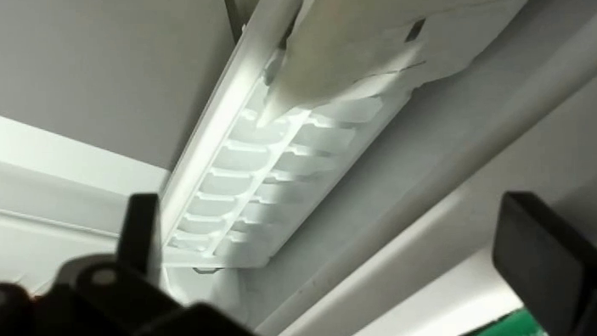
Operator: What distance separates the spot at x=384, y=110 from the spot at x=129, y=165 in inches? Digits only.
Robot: 12.4
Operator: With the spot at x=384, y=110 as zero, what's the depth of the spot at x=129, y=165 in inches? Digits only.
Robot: 8.0
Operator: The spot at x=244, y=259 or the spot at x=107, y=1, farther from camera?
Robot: spot at x=107, y=1
